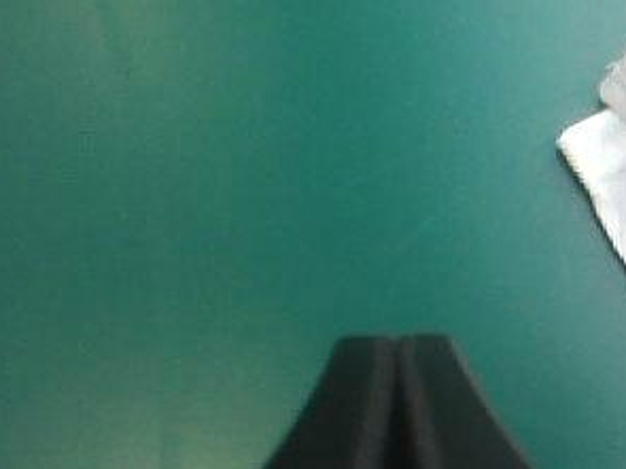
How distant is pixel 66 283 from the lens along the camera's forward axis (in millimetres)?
402

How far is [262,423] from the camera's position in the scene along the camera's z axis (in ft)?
1.23

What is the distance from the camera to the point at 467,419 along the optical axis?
0.10 metres

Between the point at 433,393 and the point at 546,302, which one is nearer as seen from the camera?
the point at 433,393

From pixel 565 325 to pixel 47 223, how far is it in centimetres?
19.6

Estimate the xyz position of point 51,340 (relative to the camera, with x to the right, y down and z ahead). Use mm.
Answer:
(-95, 38, 401)

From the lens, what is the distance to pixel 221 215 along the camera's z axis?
39.1 centimetres

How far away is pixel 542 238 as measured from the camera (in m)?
0.36

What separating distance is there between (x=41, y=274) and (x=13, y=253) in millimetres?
14

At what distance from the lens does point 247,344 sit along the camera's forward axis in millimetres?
382

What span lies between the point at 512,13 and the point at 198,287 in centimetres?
15.2

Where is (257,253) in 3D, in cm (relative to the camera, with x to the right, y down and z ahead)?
(-2.0, 0.7, 38.5)

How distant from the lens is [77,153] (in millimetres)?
409

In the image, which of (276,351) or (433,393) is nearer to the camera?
(433,393)

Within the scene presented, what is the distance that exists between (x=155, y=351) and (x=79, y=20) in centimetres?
13.4

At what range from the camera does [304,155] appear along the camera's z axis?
38.6 centimetres

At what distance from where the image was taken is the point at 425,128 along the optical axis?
1.233 feet

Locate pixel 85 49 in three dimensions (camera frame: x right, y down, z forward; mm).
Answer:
(-89, -73, 414)

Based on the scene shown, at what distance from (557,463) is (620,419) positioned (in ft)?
0.08

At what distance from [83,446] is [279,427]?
0.07 meters
